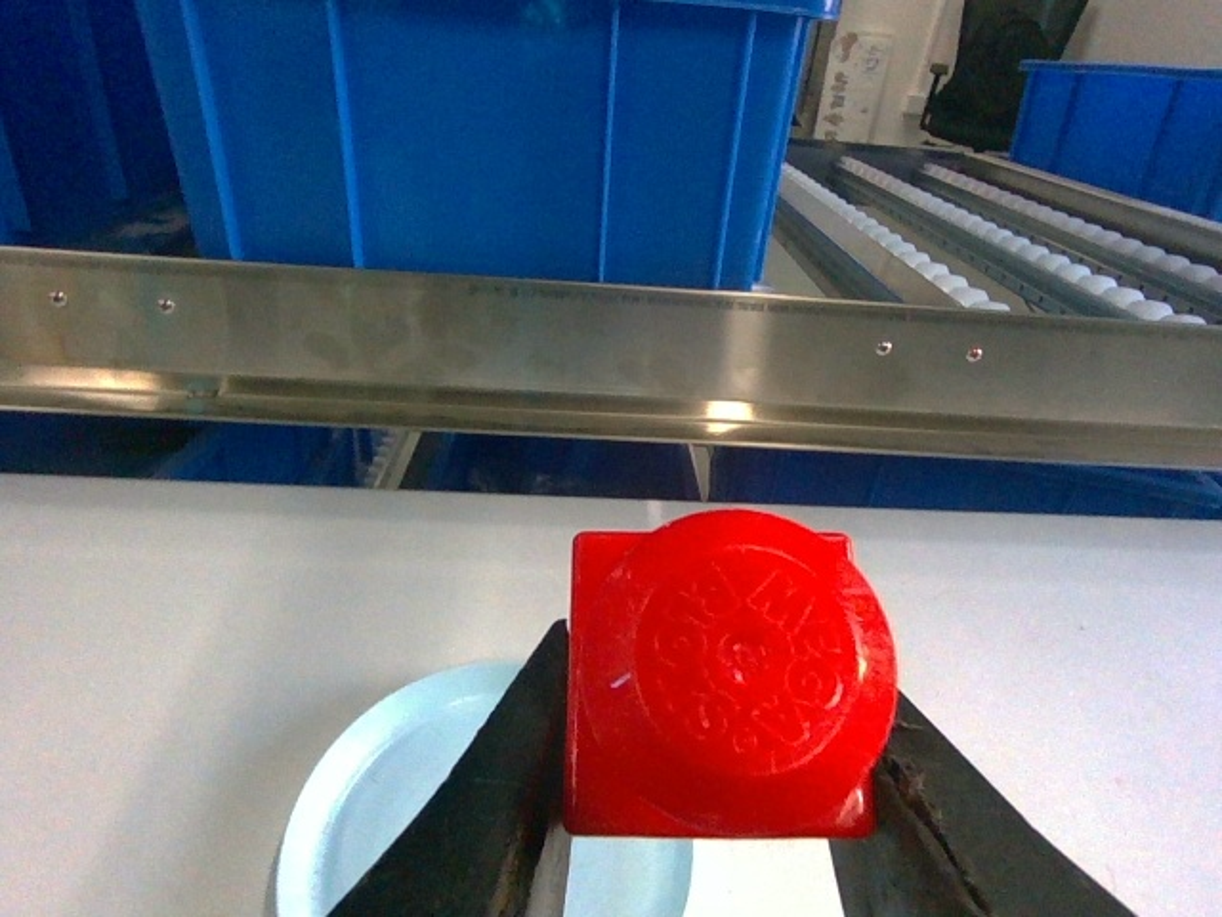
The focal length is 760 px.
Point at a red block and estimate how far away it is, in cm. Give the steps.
Location: (732, 654)
Edge pixels: (569, 671), (894, 677)
Apparent span = √((894 - 569)² + (677 - 671)²) = 325 px
Real span ≈ 3.1 cm
Distance from the camera = focal length · real span / apparent span = 760 · 3.1 / 325 = 7.2 cm
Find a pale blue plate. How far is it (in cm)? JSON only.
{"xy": [375, 778], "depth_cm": 37.1}
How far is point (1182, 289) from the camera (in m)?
0.73
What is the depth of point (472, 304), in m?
0.43
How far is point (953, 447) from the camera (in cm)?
50.1
